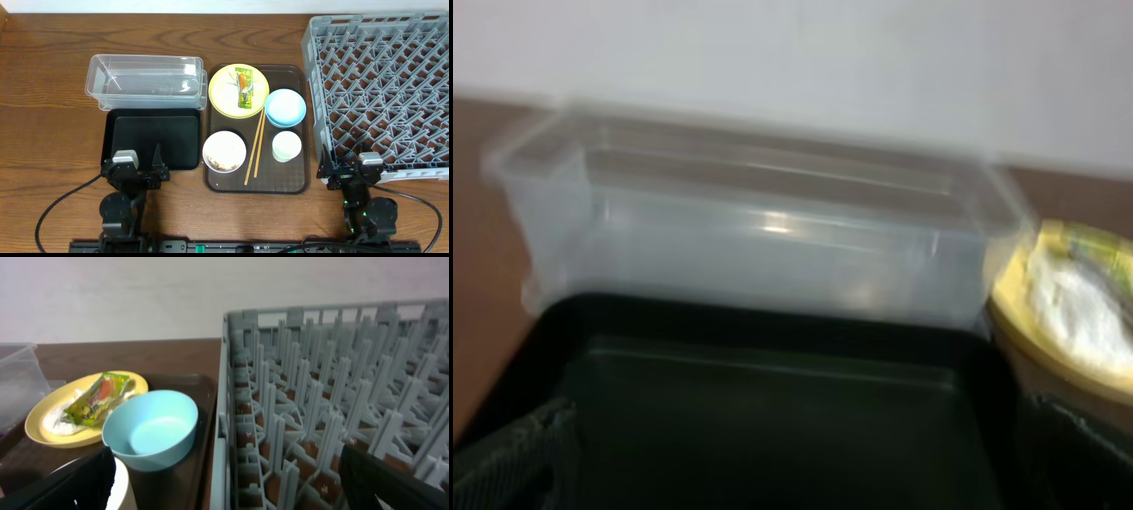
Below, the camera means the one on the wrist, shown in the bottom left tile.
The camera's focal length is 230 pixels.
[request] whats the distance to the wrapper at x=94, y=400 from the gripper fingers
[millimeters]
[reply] 324 millimetres
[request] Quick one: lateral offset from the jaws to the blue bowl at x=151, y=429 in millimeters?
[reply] left: 103 millimetres
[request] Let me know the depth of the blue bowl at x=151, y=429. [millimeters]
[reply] 327 millimetres
